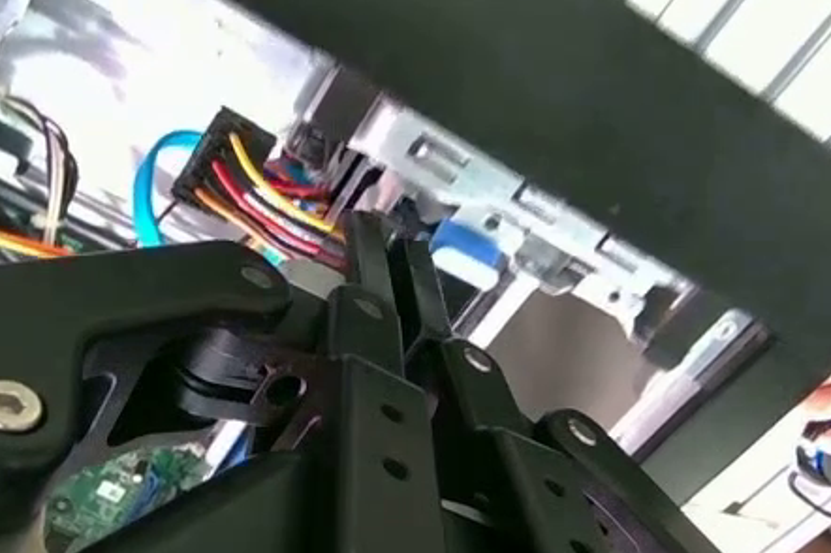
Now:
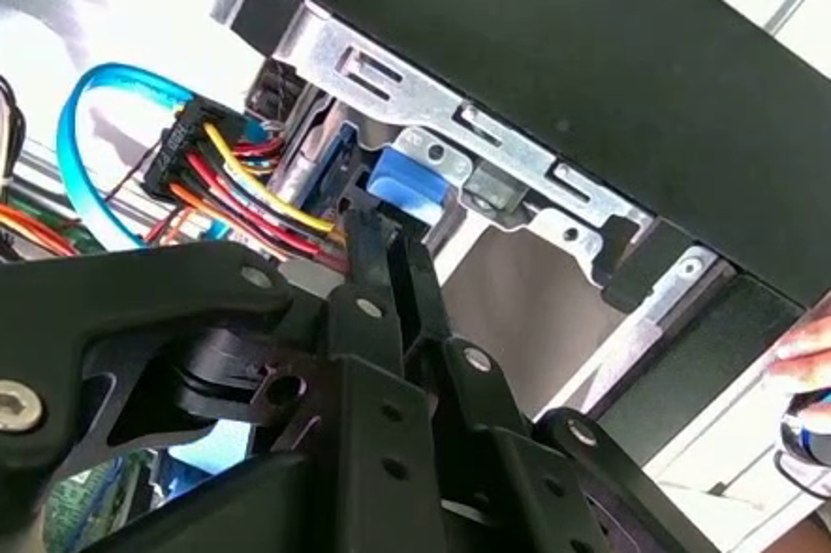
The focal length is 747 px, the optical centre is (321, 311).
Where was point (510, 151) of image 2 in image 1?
[563, 230]
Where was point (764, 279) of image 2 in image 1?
[794, 343]
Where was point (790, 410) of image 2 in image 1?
[805, 435]
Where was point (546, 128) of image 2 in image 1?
[598, 210]
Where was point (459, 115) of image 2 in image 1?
[518, 197]
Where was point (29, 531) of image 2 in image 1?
on the gripper
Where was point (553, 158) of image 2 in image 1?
[602, 235]
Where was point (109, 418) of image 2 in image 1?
on the gripper
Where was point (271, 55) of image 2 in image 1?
[347, 142]
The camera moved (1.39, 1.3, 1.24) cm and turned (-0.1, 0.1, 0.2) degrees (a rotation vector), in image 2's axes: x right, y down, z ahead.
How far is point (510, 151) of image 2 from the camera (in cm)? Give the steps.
Match in image 1: (563, 230)
Lens distortion: small
Corrected for the turn = (563, 230) rotated by (0.1, -0.1, -0.2) degrees = (561, 228)
Disparity in y = 228 − 151 = 77 px
Pixels from centre = 228 − 311 = -83 px
Depth = (focal length × move down − pixels from centre × move ahead) ÷ disparity = (747 × 1.3 − (-83) × 1.24) ÷ 77 = (971.1 − (-102.92)) ÷ 77 = 1074.02 ÷ 77 = 13.9 cm
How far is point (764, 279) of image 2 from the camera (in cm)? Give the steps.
Match in image 1: (794, 343)
Lens distortion: small
Corrected for the turn = (794, 343) rotated by (0.1, -0.1, -0.2) degrees = (792, 340)
Disparity in y = 340 − 279 = 61 px
Pixels from centre = 340 − 311 = 29 px
Depth = (focal length × move down − pixels from centre × move ahead) ÷ disparity = (747 × 1.3 − 29 × 1.24) ÷ 61 = (971.1 − 35.96) ÷ 61 = 935.14 ÷ 61 = 15.3 cm
